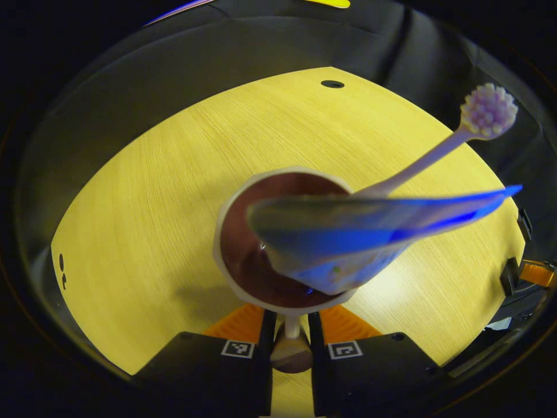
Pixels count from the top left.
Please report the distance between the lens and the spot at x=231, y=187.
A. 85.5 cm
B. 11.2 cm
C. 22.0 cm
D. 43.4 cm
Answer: C
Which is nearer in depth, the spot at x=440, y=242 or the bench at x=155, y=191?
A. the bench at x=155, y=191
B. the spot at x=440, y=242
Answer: B
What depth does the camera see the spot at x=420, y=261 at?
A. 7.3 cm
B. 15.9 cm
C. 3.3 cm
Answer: B
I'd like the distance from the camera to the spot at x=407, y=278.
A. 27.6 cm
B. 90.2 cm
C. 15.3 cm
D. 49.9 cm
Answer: C
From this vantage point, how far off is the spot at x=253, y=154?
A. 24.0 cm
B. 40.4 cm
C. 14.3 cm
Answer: A
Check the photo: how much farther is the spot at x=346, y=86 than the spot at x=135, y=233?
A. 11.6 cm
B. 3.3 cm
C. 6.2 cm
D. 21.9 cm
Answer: A
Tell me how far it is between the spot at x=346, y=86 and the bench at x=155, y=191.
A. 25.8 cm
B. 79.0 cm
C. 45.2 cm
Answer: C
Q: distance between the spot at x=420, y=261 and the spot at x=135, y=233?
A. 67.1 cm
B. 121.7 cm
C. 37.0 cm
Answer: C
